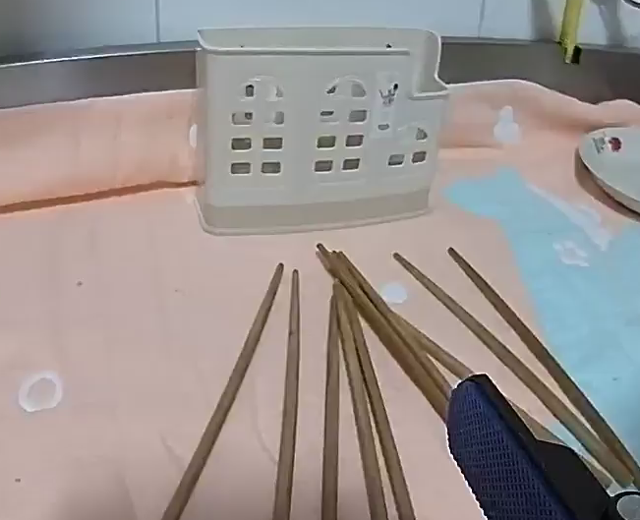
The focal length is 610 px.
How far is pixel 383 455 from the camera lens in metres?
0.293

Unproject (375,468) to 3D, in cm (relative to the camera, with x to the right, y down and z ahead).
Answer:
(2.9, 10.1, 28.3)

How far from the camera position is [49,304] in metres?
0.354

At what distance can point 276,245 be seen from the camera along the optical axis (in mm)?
442

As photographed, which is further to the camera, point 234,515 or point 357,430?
point 357,430

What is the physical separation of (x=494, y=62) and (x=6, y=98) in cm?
46.5

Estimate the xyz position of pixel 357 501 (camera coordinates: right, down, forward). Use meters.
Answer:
(0.021, 0.112, 0.267)

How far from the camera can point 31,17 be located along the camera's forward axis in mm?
417

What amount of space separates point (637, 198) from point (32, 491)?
0.531m

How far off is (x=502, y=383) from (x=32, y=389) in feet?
0.867

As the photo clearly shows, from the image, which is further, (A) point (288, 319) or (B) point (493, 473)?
(A) point (288, 319)

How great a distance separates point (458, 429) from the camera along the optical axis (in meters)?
0.112

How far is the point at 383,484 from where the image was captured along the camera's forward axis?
27.8cm

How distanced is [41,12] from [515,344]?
43.0 cm

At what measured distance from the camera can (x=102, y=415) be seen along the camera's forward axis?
0.289 m

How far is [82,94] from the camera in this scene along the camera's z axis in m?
0.441

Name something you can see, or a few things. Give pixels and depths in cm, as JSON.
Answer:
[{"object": "peach towel", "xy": [50, 282], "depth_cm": 37.3}, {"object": "cream plastic utensil holder", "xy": [320, 130], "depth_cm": 42.0}]
